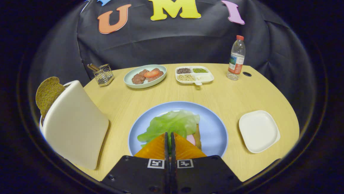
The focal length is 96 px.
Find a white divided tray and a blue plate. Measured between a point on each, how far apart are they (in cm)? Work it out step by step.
White divided tray: pixel (194, 74), depth ≈ 40.6 cm
Blue plate: pixel (212, 123), depth ≈ 19.9 cm
Gap in the image plane ≈ 16.9 cm
Depth gap = 40.6 − 19.9 = 20.7 cm
Total distance = √(gap in the image plane² + depth gap²) = √(16.9² + 20.7²) = 26.7 cm
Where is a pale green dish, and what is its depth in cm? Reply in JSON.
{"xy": [145, 75], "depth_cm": 41.7}
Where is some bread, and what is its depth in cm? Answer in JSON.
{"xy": [198, 136], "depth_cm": 16.7}
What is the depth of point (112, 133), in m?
0.198
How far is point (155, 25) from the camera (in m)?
0.502
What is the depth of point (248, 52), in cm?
57.3
